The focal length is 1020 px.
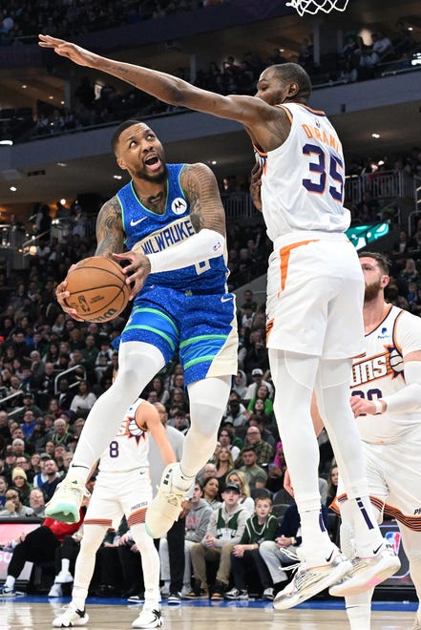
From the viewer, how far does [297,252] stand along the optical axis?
5094mm

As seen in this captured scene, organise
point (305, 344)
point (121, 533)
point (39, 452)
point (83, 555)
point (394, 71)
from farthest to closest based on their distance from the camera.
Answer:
point (394, 71) > point (39, 452) > point (121, 533) > point (83, 555) > point (305, 344)

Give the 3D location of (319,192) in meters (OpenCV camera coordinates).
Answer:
(0.56, -0.63, 5.20)

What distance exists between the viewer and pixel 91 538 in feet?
30.0

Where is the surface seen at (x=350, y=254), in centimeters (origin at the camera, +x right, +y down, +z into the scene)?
(72, -31, 521)

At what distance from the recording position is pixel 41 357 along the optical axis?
2288cm

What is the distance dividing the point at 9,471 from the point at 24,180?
16.6 m

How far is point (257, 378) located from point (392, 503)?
10.0 metres

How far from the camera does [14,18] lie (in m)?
33.3

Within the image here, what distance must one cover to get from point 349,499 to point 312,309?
3.32 ft

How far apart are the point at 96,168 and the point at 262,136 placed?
2596 cm

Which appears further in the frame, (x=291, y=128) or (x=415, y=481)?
(x=415, y=481)

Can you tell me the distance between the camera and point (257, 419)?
14562 mm

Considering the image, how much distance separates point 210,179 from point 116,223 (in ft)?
2.17

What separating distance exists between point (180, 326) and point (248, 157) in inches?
942

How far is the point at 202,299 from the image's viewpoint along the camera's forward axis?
6391mm

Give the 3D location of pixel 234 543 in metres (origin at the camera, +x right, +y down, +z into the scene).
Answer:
(0.27, 2.62, 11.66)

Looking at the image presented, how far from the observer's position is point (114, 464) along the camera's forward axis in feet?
32.2

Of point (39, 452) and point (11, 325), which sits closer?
point (39, 452)

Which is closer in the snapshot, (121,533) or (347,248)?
(347,248)

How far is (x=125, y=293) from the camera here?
5492 mm

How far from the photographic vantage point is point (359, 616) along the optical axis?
5711 mm

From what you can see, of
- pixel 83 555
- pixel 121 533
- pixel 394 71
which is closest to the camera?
pixel 83 555
